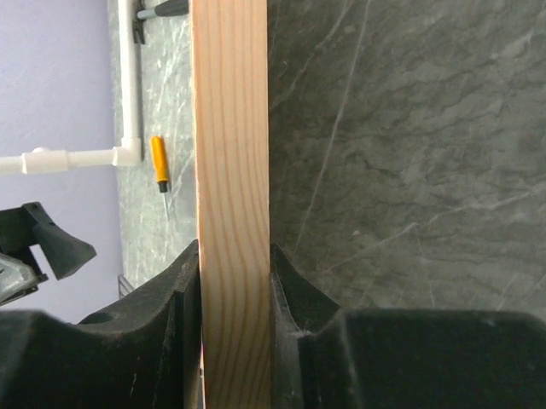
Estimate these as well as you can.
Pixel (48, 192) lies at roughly 78cm from the camera.
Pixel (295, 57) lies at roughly 29cm from the camera.
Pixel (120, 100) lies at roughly 75cm from the camera.
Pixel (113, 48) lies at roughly 77cm from the camera.
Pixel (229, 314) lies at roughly 11cm from the camera.
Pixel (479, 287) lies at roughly 19cm from the camera.
